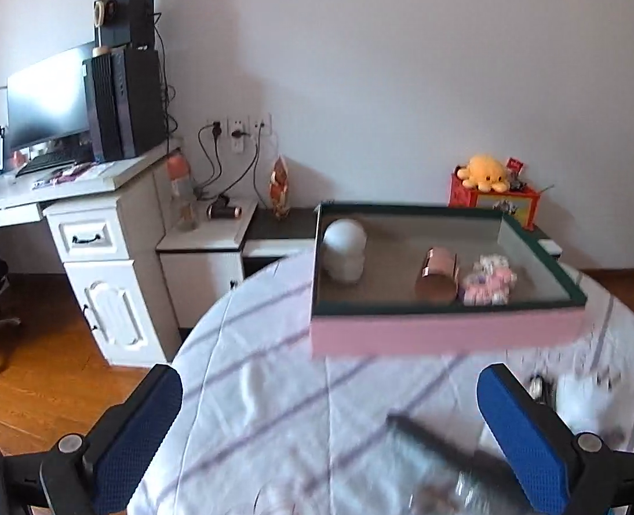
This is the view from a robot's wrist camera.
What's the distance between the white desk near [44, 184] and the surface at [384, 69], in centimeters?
Straight line: 124.9cm.
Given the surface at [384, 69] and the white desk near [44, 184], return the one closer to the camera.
It's the white desk near [44, 184].
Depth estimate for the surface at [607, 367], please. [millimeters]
Looks like 263mm.
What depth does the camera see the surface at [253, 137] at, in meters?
Approximately 1.310m.
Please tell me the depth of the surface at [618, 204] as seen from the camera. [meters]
Its depth is about 1.400m.
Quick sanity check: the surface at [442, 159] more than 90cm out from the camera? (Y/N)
Y
